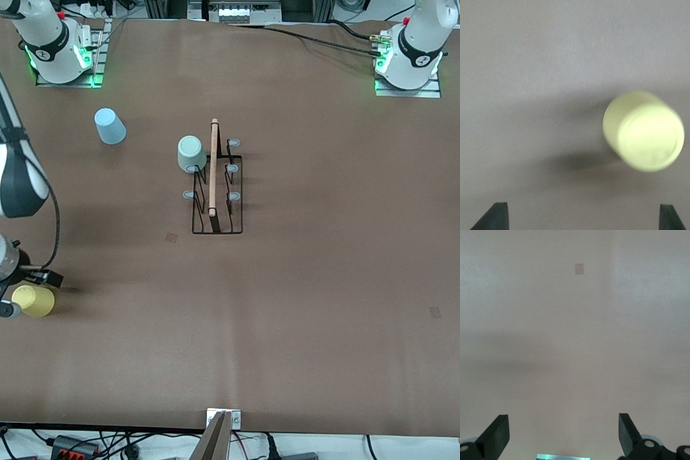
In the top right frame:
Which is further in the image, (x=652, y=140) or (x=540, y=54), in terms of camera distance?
(x=540, y=54)

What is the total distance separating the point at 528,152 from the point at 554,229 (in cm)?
9.9

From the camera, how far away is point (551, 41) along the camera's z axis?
0.287m

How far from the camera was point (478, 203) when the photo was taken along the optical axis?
12.38 inches

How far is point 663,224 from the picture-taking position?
133 millimetres

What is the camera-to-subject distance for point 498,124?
0.990 feet

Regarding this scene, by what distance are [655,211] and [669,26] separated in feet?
0.710

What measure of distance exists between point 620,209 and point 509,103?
7.06 inches

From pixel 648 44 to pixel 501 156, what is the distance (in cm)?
21.0

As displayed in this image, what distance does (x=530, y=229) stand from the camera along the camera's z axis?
313 mm

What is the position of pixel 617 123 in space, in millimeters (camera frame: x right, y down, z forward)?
(38, 8, 222)

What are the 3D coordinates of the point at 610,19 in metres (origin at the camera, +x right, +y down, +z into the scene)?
(0.040, -0.105, 0.279)

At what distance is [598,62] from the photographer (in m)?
0.285

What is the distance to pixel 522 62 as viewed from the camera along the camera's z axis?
292 millimetres

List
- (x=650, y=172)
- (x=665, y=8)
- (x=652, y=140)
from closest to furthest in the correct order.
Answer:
(x=652, y=140) → (x=665, y=8) → (x=650, y=172)

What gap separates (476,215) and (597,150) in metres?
0.164

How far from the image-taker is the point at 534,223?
31.2 cm

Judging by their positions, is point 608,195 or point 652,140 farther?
point 608,195

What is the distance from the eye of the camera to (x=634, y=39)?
27.9cm

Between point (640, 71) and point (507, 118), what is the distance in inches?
6.26

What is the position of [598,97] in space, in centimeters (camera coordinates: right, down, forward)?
(2.7, -1.9, 28.9)

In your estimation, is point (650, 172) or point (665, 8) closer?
point (665, 8)

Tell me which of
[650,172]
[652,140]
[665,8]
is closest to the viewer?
[652,140]
